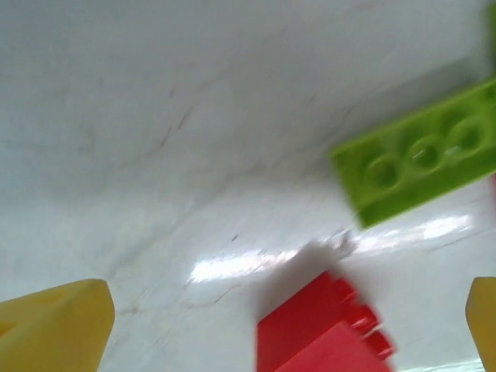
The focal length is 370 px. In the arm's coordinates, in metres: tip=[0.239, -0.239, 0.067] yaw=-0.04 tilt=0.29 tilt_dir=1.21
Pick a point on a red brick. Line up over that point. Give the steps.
Red brick: pixel (319, 336)
Spot straight below the gripper: (275, 225)
Error right in the image ≈ 0.012 m
Error up in the image ≈ -0.029 m
Image right, in the arm's axes = (cos(yaw), sin(yaw)) = (cos(-0.04), sin(-0.04)) = (0.999, -0.040)
Image up, in the arm's axes = (-sin(yaw), cos(yaw)) = (0.040, 0.999)
Move = error right * image right + error up * image up = 0.012 * (0.999, -0.040) + (-0.029) * (0.040, 0.999) = (0.011, -0.029) m
New position = tip + move = (0.239, -0.239) + (0.011, -0.029) = (0.250, -0.268) m
Distance to move = sqrt(0.011^2 + (-0.029)^2) = 0.031 m
Lined up already (within 0.02 m)? 0.031 >= 0.02, so no
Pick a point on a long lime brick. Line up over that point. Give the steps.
Long lime brick: pixel (432, 153)
Spot straight below the gripper: (275, 225)
Error right in the image ≈ 0.056 m
Error up in the image ≈ 0.030 m
Image right, in the arm's axes = (cos(yaw), sin(yaw)) = (cos(-0.04), sin(-0.04)) = (0.999, -0.040)
Image up, in the arm's axes = (-sin(yaw), cos(yaw)) = (0.040, 0.999)
Move = error right * image right + error up * image up = 0.056 * (0.999, -0.040) + 0.030 * (0.040, 0.999) = (0.057, 0.028) m
New position = tip + move = (0.239, -0.239) + (0.057, 0.028) = (0.296, -0.211) m
Distance to move = sqrt(0.057^2 + 0.028^2) = 0.064 m
Lined up already (within 0.02 m)? 0.064 >= 0.02, so no
